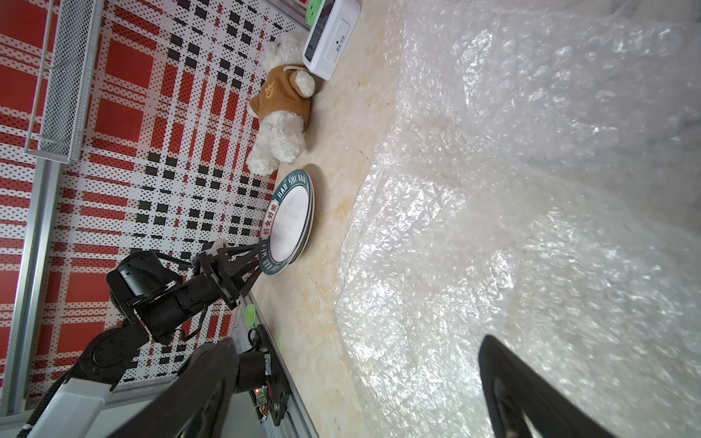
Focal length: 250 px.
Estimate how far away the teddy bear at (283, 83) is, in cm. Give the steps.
Physical span: about 30.2 cm
Edge pixels: (268, 174), (292, 32)
Apparent span = sqrt((292 - 268)^2 + (174 - 32)^2) = 144 px
Depth = focal length * physical span / apparent span = 250 * 30.2 / 144 = 52.4 cm
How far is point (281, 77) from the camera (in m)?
0.520
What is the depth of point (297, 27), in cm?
71.1
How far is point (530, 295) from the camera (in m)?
0.170
